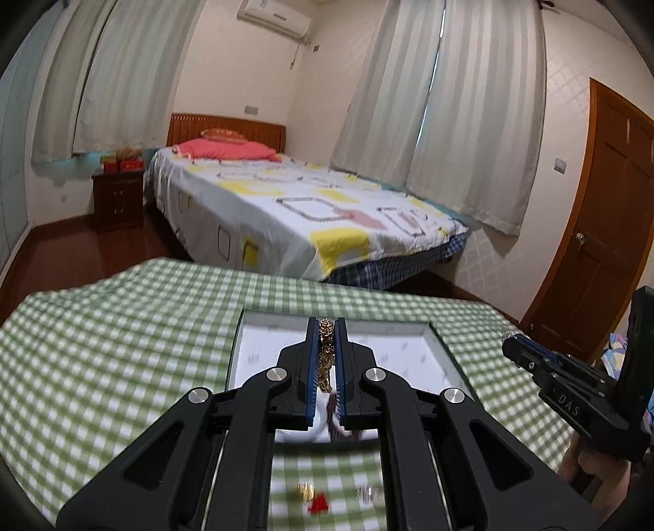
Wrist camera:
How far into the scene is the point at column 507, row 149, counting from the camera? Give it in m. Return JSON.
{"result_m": 1.20}
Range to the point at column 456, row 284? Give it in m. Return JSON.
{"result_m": 1.72}
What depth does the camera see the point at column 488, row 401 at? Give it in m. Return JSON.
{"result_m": 0.30}
